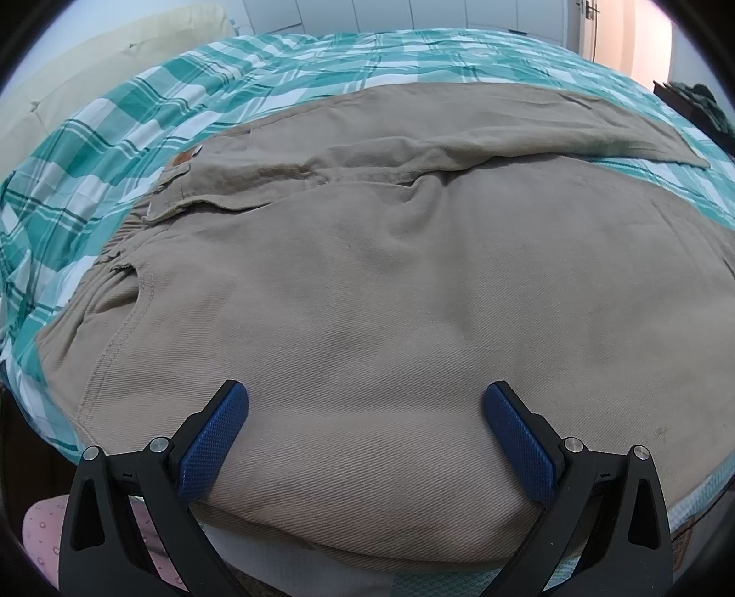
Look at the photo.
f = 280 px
Prompt: How far is the surface at (413, 531) from where the picture was taken (inches)? Reply in plain English.
Response: About 2.4 inches from the camera.

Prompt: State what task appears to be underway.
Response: A two-fingered gripper seems to be handling or folding a garment laid out on a bed.

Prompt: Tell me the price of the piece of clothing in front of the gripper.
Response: Can't tell from the photo.

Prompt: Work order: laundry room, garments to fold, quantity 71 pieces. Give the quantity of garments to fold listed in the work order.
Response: The work order lists 71 pieces.

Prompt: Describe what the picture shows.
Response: A gripper with blue-padded fingers is positioned over a pair of grey-brown pants spread on a bed with teal and white plaid bedding, with pale cabinets and a doorway in the background.

